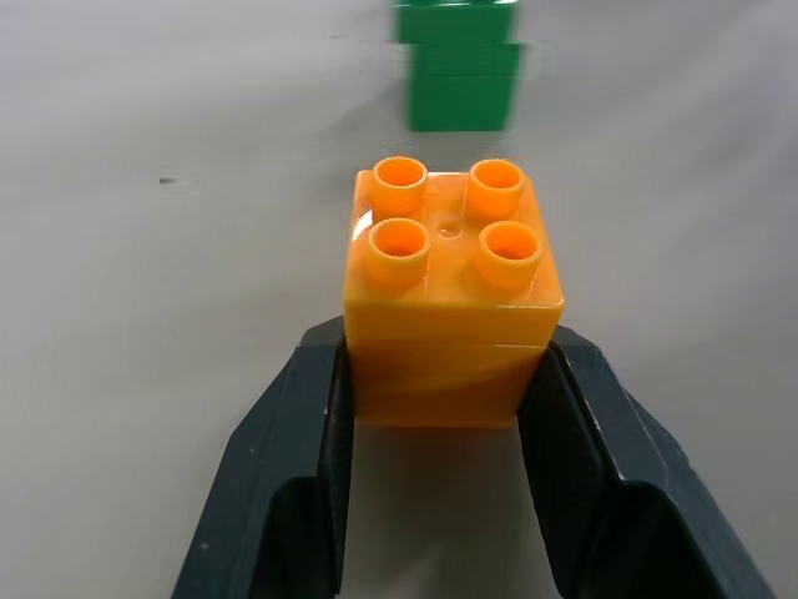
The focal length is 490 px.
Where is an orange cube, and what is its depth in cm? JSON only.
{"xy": [453, 293], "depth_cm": 7.2}
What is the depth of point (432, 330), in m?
0.074
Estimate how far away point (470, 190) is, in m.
0.084
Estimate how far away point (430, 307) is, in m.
0.071
